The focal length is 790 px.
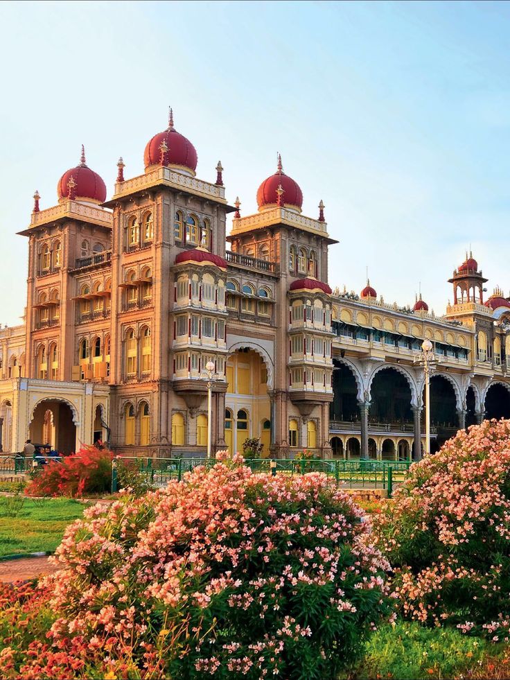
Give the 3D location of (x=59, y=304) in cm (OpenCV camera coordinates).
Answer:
(-1277, -231, 5125)

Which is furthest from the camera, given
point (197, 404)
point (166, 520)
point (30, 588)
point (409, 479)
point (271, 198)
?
point (271, 198)

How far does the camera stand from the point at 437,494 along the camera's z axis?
10250mm

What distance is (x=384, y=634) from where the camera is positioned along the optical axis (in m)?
9.31

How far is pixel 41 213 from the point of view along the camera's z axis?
52.8m

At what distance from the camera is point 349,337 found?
186 feet

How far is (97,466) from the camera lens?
25.0 m

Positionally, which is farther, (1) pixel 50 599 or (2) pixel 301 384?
(2) pixel 301 384

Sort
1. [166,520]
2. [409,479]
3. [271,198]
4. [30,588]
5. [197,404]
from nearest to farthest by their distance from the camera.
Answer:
[166,520]
[30,588]
[409,479]
[197,404]
[271,198]

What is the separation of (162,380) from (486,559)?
33.9 metres

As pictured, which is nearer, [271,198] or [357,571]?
[357,571]

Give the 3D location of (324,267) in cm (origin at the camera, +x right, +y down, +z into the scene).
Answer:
(481, -502, 5425)

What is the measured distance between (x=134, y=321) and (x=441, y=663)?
37.9m

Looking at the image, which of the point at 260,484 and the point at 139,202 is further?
the point at 139,202

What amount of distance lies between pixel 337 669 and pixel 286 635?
35.6 inches

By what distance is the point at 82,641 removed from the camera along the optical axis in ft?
21.8

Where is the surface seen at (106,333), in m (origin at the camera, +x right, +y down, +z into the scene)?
(-9.03, -0.38, 47.72)

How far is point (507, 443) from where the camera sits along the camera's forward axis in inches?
419

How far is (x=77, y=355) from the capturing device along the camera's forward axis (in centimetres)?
4997

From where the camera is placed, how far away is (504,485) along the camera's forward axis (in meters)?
10.2

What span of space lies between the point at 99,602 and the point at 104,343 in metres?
41.8

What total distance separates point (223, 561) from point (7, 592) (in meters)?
3.59

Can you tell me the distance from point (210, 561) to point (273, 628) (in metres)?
0.77
